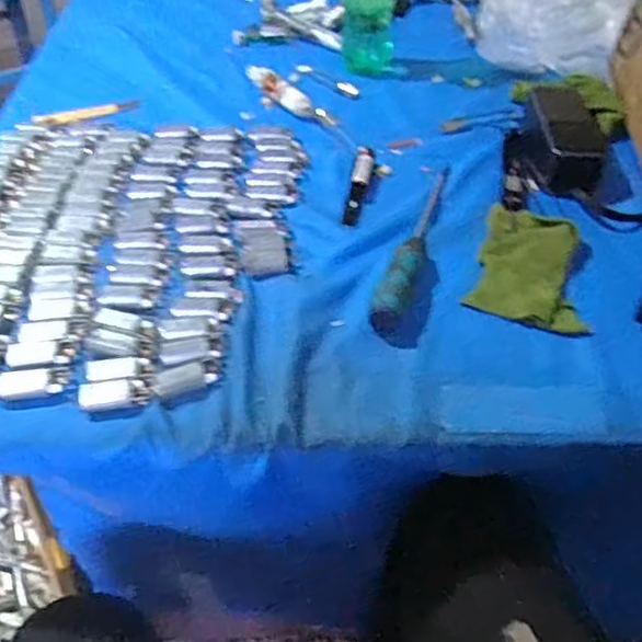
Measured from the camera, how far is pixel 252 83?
0.774 meters

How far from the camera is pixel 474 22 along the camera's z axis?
0.895 metres

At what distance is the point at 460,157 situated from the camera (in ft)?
2.255

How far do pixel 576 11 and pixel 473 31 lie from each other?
0.131 metres

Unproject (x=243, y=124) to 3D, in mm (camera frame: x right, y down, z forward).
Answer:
(-83, -210, 708)

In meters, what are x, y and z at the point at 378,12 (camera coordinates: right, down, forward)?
(0.067, -0.358, 0.770)

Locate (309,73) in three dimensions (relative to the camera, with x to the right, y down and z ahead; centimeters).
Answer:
(-1.4, -29.9, 80.2)

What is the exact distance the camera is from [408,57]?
828mm

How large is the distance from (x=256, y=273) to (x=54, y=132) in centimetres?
30.2

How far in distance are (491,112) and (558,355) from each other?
0.355 meters

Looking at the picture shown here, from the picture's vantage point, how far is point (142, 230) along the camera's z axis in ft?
1.907

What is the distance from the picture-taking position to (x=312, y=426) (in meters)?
0.453

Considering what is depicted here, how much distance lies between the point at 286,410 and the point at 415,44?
59.2cm

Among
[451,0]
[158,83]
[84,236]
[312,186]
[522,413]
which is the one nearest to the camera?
[522,413]

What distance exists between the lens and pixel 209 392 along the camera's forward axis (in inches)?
18.65

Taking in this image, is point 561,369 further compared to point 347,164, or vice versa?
point 347,164

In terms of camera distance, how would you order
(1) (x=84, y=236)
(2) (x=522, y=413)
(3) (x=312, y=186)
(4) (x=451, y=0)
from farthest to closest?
1. (4) (x=451, y=0)
2. (3) (x=312, y=186)
3. (1) (x=84, y=236)
4. (2) (x=522, y=413)

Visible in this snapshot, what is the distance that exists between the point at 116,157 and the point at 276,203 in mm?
175

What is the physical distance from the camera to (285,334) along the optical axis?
1.660 ft

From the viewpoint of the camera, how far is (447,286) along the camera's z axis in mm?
555

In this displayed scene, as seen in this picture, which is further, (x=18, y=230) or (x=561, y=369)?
(x=18, y=230)

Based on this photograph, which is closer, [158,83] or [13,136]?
[13,136]

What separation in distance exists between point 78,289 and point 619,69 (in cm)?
60.0
